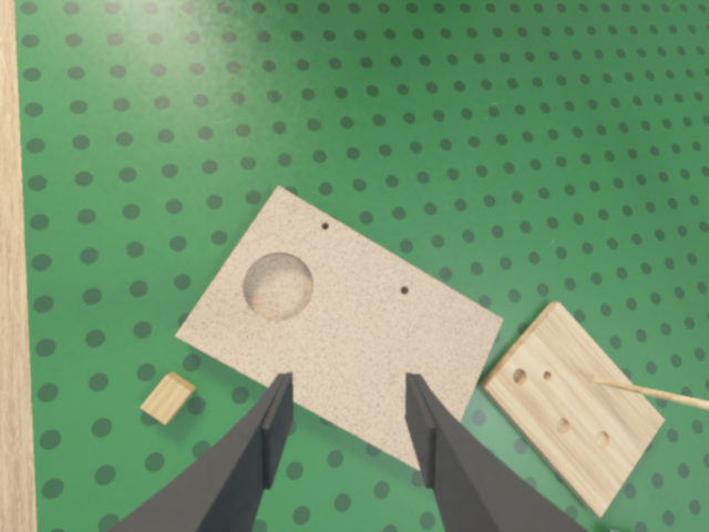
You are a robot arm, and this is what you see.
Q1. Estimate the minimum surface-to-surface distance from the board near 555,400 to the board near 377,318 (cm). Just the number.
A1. 1.1

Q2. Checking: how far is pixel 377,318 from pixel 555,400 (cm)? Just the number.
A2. 14.7

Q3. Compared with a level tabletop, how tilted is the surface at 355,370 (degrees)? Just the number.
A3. 0

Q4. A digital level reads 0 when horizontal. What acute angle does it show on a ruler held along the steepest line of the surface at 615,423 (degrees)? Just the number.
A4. 0

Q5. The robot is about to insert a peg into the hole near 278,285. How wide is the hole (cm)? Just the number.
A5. 4.5

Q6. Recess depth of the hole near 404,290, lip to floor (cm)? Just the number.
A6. 0.9

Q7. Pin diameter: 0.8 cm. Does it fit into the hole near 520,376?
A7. Yes.

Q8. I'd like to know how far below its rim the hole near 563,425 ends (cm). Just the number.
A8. 0.4

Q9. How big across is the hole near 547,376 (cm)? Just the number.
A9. 0.7

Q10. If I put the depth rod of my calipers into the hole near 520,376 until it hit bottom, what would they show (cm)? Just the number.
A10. 0.6

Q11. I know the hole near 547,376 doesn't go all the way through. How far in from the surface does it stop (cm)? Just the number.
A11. 0.4

